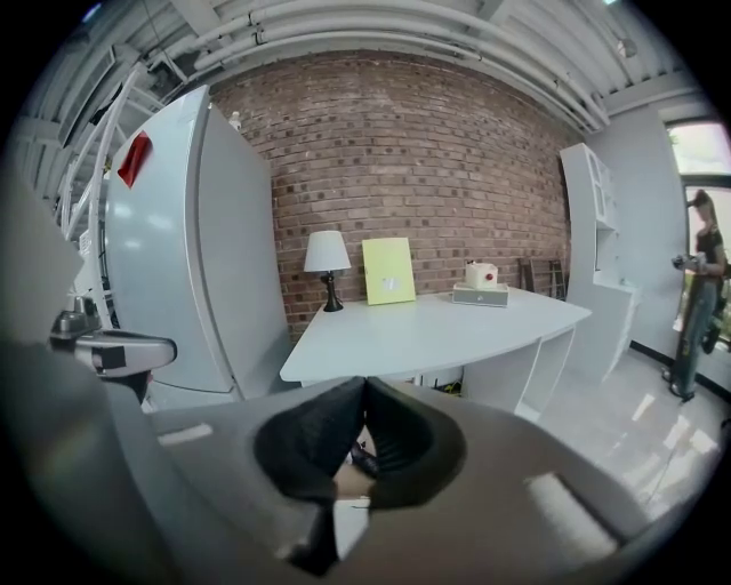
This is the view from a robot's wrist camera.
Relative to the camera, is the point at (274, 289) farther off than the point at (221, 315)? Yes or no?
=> Yes.
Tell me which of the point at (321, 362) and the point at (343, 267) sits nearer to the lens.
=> The point at (321, 362).
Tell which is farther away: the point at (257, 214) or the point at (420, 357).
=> The point at (257, 214).
